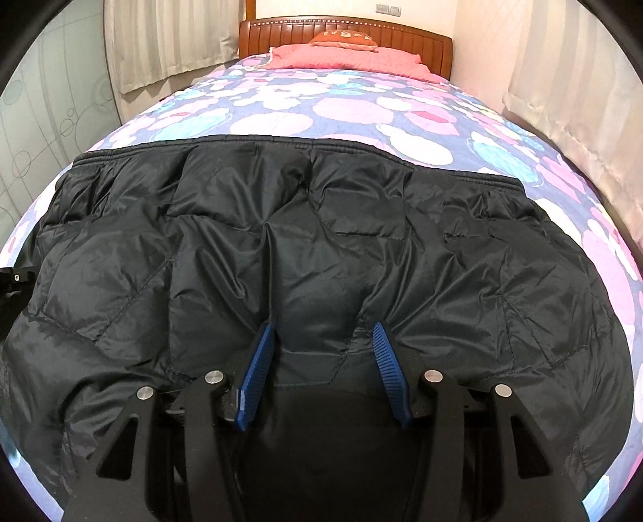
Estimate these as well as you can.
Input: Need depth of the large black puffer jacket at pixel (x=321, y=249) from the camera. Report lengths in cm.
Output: 12.2
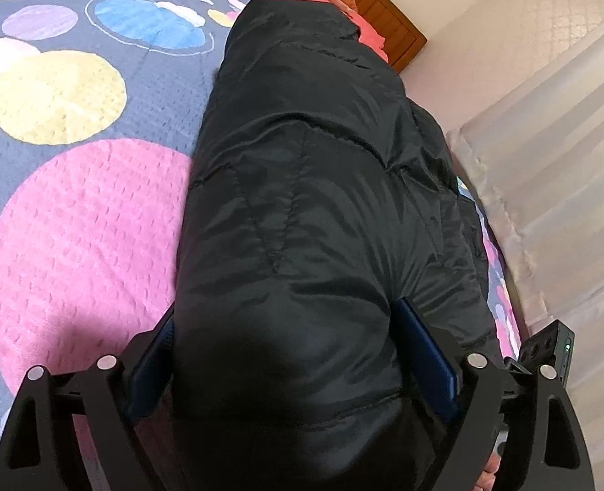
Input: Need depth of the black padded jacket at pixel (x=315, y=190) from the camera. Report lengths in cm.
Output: 9.0
